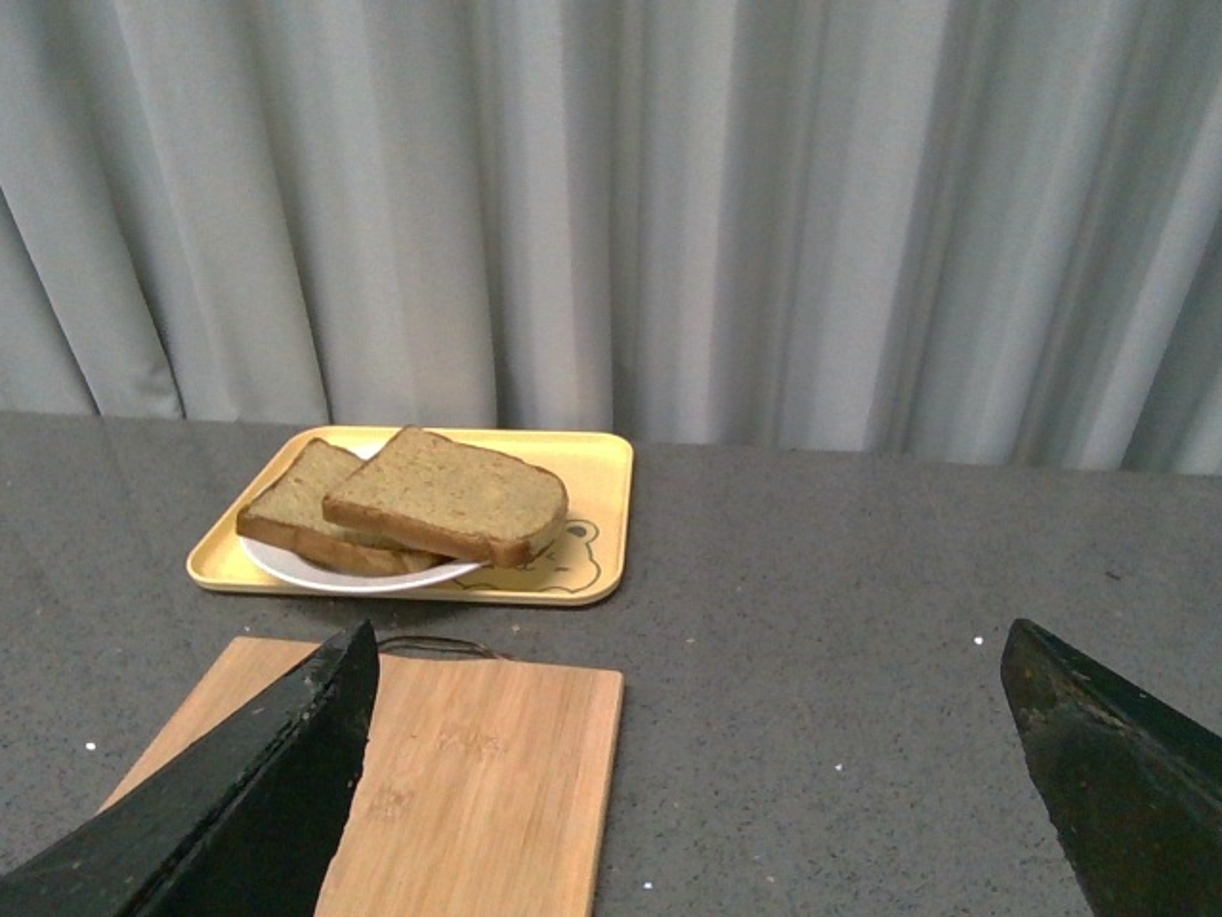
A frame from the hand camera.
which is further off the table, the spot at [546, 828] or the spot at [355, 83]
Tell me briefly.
The one that's higher is the spot at [355, 83].
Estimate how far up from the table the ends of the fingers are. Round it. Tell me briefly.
To bring its tips level with the table, the hand must descend 11 inches.
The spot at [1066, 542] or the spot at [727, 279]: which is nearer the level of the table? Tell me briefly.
Of the spot at [1066, 542] and the spot at [727, 279], the spot at [1066, 542] is lower.
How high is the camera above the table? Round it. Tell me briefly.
The camera is 13 inches above the table.
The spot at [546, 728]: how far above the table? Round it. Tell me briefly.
The spot at [546, 728] is 1 inch above the table.
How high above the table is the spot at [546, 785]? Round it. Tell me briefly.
Measured up from the table, the spot at [546, 785] is at 1 inch.
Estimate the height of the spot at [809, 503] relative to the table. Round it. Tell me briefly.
Measured up from the table, the spot at [809, 503] is at 0 inches.
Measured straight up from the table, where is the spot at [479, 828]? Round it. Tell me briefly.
The spot at [479, 828] is 1 inch above the table.
